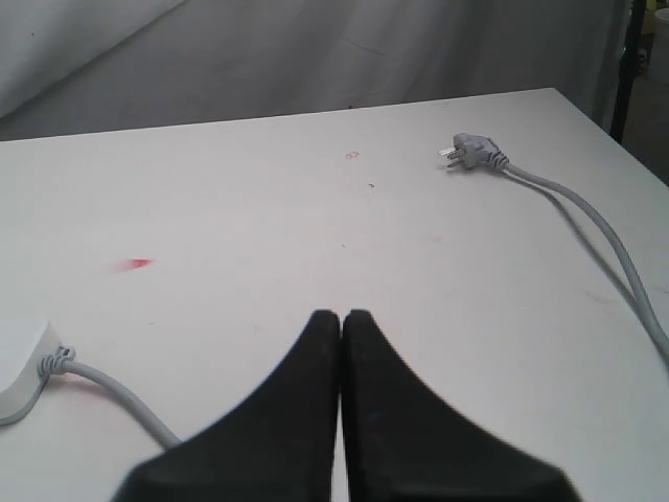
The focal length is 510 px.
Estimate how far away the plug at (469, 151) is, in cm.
49.3
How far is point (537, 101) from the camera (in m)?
0.638
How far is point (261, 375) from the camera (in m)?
0.327
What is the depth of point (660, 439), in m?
0.277
